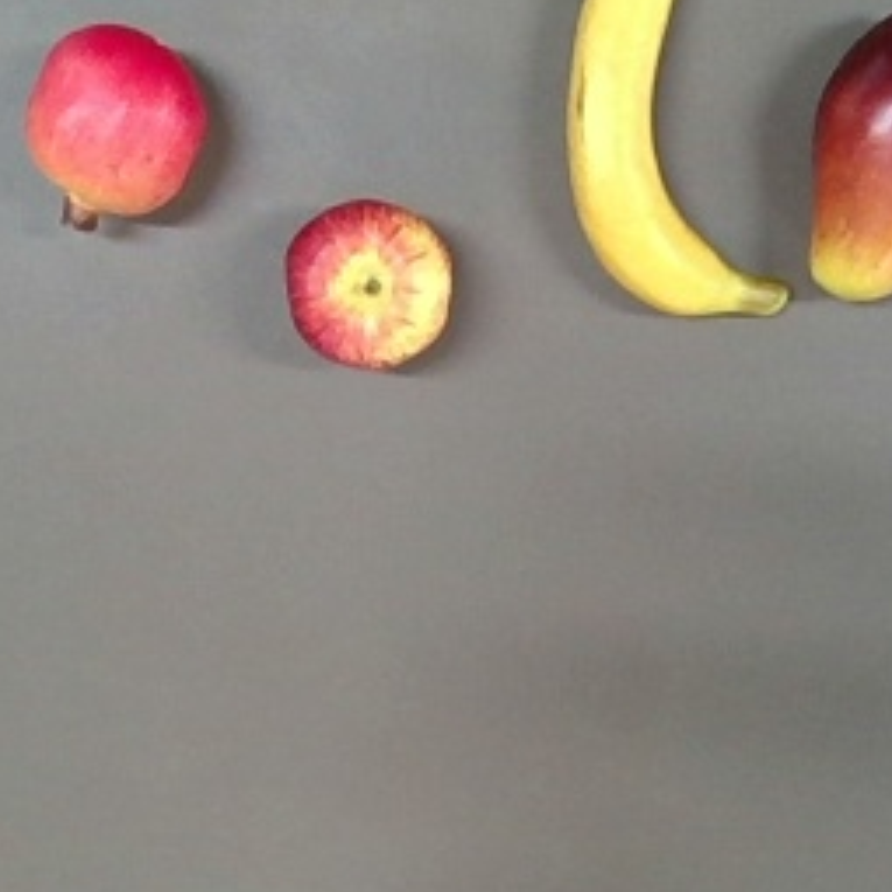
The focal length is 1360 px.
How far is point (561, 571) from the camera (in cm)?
65.0
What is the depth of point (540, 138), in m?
0.615
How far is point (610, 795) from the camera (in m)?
0.667
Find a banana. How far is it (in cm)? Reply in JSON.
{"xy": [648, 250], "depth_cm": 58.3}
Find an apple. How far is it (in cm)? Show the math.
Pixel: (369, 260)
Edges: (367, 201), (367, 365)
Size in pixels = 365 - 201 = 164 px
Real size: about 6.9 cm
Distance from the camera = focal length * real size / size in pixels = 1360 * 6.9 / 164 = 57.2 cm
